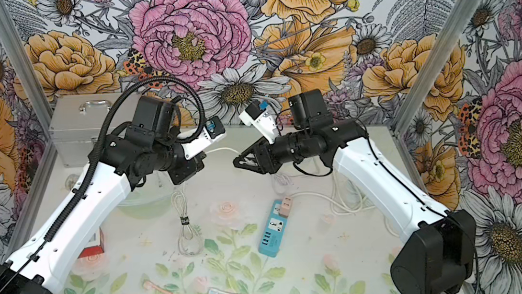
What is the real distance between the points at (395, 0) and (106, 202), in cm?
89.8
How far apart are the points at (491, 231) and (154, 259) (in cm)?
82.6
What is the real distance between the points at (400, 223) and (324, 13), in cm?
65.2
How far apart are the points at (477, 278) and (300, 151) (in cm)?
62.9
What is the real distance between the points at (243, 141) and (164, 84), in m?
0.462
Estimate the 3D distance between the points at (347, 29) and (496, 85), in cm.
38.0
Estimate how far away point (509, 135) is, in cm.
81.9
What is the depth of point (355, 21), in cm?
98.3
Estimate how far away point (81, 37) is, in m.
1.015
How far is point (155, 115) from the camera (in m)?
0.588
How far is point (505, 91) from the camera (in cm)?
82.7
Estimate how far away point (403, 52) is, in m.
1.056
